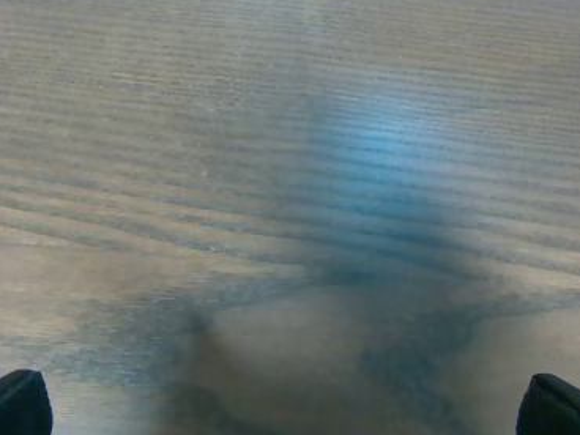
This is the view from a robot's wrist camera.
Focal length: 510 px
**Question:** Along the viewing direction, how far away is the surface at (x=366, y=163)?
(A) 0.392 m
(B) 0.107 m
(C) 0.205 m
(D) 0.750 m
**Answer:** (C)

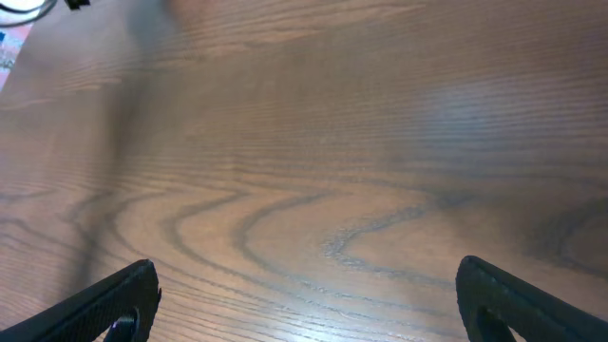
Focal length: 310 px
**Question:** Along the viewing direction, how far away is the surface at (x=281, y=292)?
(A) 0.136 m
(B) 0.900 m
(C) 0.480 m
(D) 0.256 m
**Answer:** (D)

